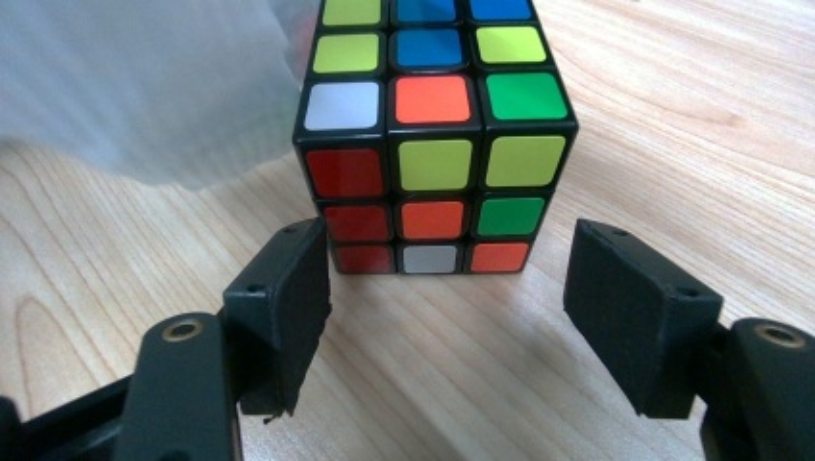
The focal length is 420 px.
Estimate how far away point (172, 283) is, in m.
0.128
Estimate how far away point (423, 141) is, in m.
0.072
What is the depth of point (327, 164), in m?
0.076
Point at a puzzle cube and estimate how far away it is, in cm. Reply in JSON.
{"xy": [433, 145], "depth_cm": 7.2}
